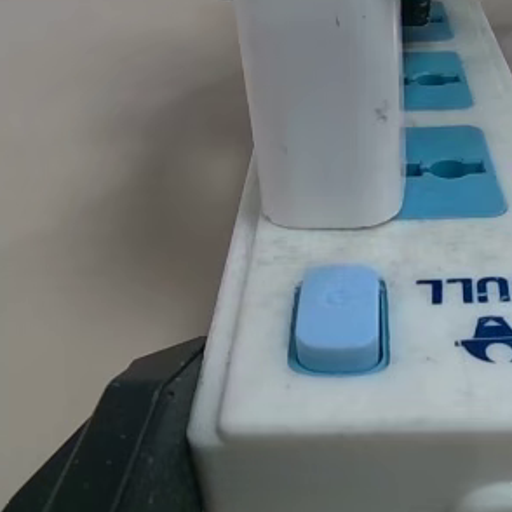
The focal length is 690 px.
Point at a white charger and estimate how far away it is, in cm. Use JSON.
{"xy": [317, 65], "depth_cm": 9.4}
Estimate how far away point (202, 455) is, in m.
0.08
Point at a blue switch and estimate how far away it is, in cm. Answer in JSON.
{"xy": [338, 323], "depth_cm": 8.8}
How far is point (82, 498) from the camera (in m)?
0.07
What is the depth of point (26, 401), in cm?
12.4
